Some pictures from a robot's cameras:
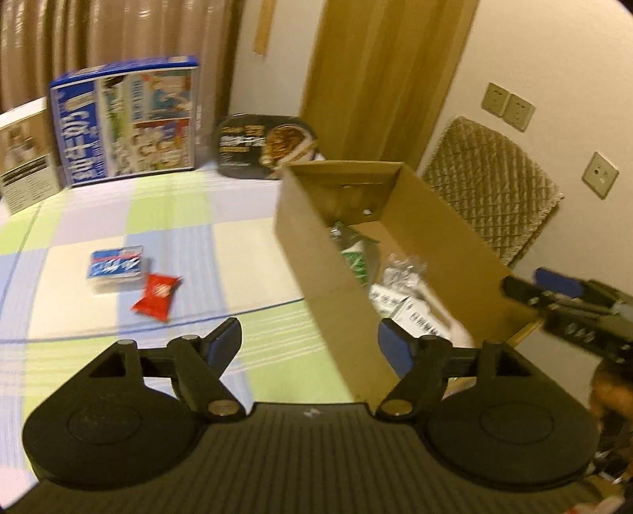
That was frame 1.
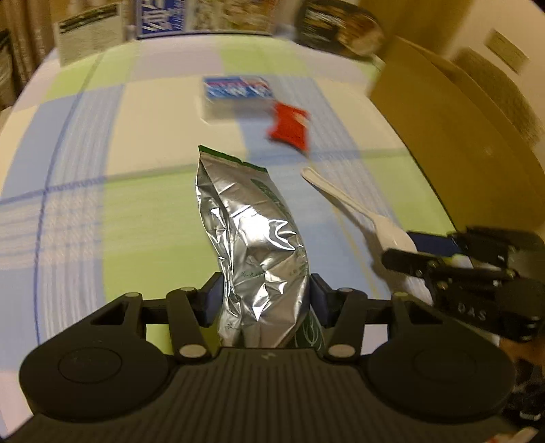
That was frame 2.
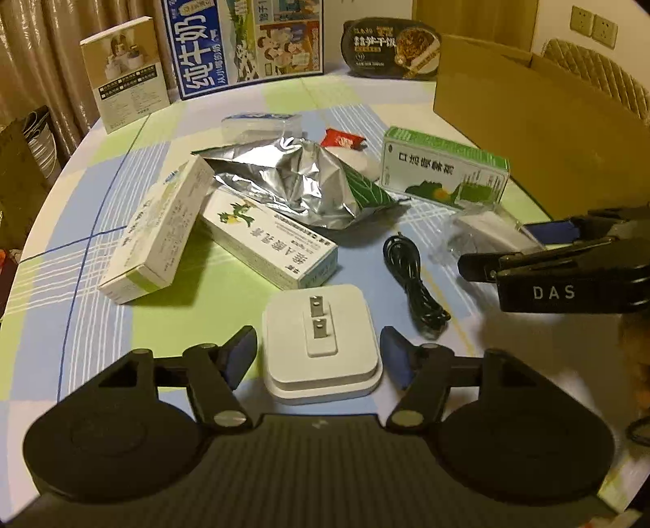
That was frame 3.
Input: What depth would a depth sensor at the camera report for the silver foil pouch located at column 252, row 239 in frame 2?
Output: That's 5.5 inches.
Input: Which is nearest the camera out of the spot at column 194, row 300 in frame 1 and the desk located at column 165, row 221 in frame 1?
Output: The nearer one is the spot at column 194, row 300 in frame 1.
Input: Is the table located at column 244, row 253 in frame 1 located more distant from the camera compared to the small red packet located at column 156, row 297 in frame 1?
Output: yes
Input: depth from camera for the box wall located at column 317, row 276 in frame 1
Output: About 13.0 inches from the camera.
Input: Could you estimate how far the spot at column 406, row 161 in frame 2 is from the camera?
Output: Roughly 12.4 inches from the viewpoint.
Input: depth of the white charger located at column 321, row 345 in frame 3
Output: 5.5 inches.
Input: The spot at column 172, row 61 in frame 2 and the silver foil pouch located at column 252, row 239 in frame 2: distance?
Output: Around 13.2 inches.
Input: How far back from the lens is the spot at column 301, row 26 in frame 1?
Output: The spot at column 301, row 26 in frame 1 sits about 23.0 inches away.
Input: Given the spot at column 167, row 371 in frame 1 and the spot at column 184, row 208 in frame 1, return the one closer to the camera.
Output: The spot at column 167, row 371 in frame 1 is closer to the camera.
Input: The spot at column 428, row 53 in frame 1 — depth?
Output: Close to 25.9 inches.
